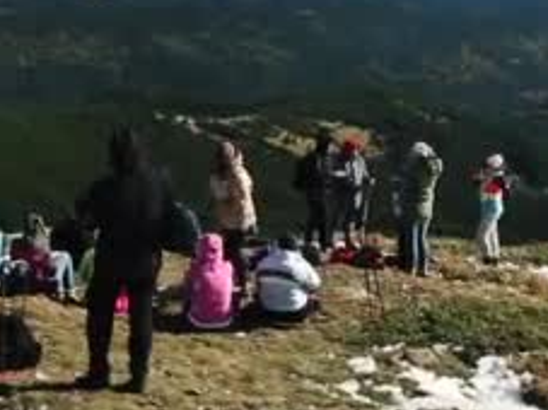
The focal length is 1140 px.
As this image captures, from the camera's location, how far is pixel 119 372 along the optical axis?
14.3m

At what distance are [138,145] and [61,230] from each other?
6877mm

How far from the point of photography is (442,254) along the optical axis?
28401 mm

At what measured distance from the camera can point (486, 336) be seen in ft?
57.6

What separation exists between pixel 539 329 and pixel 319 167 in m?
5.94

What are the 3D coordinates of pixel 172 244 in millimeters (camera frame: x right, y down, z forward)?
(-1124, 442, 12569)

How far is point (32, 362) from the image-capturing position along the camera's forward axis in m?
14.0

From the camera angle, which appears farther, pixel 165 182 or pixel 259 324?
pixel 259 324

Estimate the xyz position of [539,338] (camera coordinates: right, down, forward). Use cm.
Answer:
(395, 201, 1765)

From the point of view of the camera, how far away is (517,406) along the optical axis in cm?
1512

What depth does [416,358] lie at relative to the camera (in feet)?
54.1

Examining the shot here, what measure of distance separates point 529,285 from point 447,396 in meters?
9.06

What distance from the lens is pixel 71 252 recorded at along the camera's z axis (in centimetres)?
1888

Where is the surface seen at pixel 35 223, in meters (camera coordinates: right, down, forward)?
(-3.73, 0.29, 17.52)

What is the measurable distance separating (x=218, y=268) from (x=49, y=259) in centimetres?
289

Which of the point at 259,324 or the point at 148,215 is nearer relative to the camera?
the point at 148,215

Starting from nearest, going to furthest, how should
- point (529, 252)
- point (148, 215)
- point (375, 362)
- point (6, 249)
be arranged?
1. point (148, 215)
2. point (375, 362)
3. point (6, 249)
4. point (529, 252)

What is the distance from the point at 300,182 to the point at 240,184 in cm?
438

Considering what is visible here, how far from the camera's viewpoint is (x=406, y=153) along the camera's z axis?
22.7 meters

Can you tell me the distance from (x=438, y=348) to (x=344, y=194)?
6.74 meters

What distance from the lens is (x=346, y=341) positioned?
56.0 feet

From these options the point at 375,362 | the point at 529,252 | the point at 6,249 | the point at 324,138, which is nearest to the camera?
the point at 375,362
